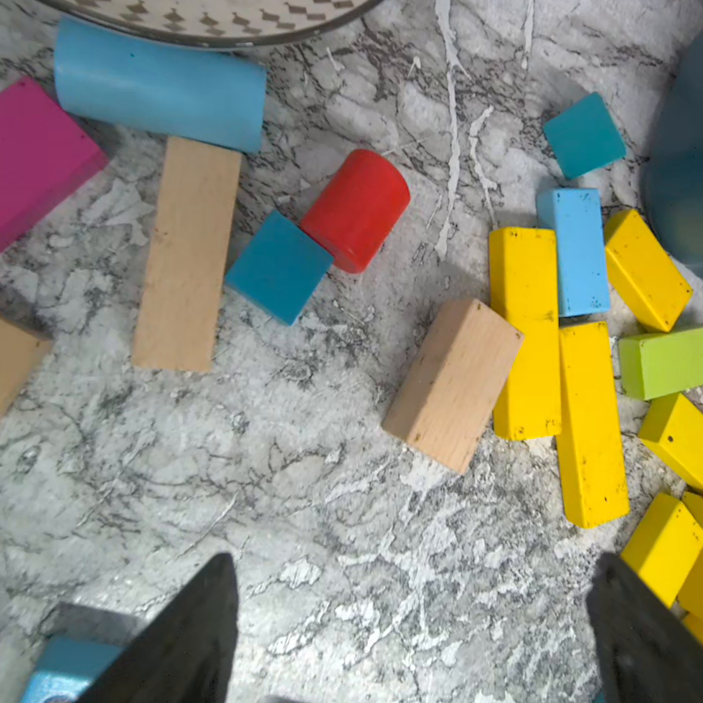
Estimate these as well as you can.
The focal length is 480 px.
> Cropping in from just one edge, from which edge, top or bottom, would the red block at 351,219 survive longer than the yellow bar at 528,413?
bottom
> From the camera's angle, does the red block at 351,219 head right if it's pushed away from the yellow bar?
no
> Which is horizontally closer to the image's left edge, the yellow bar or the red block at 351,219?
the red block
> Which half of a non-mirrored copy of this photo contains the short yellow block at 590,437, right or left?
right
